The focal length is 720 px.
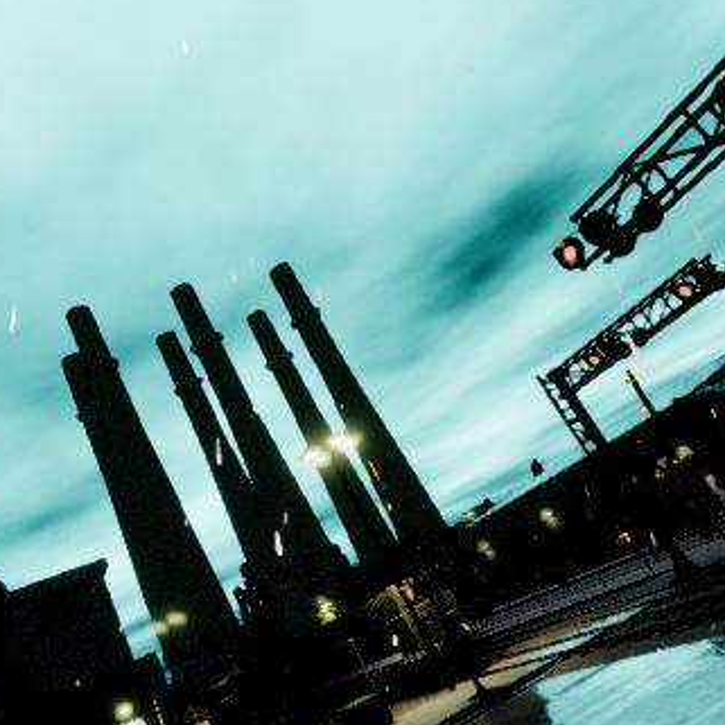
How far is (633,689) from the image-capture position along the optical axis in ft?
51.2

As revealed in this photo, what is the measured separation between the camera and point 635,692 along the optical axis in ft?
50.3

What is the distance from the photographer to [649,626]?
65.9 ft

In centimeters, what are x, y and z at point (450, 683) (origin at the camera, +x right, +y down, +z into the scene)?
(285, 1133, 2549)

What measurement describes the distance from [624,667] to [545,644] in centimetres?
801

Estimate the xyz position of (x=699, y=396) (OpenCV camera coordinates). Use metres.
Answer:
(21.83, 2.75, 54.40)

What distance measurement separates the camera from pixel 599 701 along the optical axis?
1586cm

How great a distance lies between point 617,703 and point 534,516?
53802 millimetres

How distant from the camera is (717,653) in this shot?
15.7m

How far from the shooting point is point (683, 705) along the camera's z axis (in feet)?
42.5

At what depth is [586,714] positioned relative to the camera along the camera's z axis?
15155 mm

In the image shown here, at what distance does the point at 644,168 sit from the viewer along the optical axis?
16466mm

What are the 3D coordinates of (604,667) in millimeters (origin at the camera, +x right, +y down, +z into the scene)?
(5914, 7906, 19433)

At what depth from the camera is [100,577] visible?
49741 mm

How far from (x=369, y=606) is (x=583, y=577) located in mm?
33546
